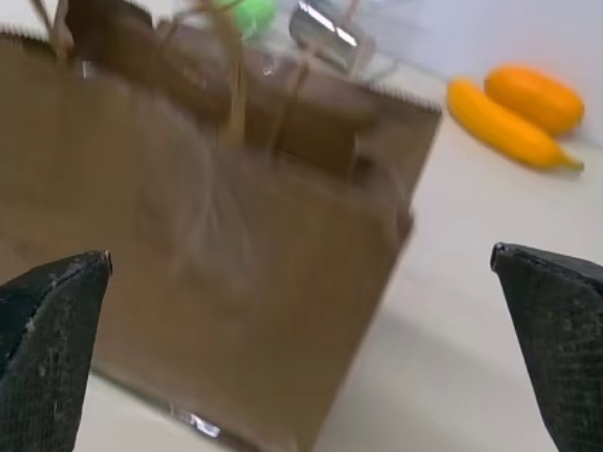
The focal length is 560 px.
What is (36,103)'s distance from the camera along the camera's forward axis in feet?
0.601

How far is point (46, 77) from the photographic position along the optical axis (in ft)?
0.585

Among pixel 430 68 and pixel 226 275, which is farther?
pixel 430 68

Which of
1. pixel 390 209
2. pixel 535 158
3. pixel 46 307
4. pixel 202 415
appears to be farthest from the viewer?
pixel 535 158

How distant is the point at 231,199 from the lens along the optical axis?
0.176 meters

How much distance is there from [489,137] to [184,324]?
45.2 centimetres

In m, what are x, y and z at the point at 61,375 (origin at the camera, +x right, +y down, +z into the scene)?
(-0.033, 0.021, 0.075)

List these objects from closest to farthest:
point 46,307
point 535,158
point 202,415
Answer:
point 46,307, point 202,415, point 535,158

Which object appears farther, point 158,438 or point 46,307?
point 158,438

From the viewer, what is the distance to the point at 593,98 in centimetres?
66.3

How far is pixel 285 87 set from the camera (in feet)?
0.660

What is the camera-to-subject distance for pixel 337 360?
193 millimetres

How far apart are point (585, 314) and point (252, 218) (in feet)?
0.366

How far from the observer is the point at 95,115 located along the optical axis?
0.179 meters

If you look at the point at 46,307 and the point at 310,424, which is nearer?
the point at 46,307

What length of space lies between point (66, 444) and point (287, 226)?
105 millimetres

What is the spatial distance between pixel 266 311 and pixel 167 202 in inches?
1.97

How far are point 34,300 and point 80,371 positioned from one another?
0.060 ft

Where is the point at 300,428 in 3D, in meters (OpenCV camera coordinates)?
(-0.001, 0.077, 0.216)

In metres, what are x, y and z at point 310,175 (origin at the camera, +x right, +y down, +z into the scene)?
(0.002, -0.015, 0.168)

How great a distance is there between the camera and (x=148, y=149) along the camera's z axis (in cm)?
17.8

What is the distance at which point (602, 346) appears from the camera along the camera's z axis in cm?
7.6

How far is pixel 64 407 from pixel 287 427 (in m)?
0.153
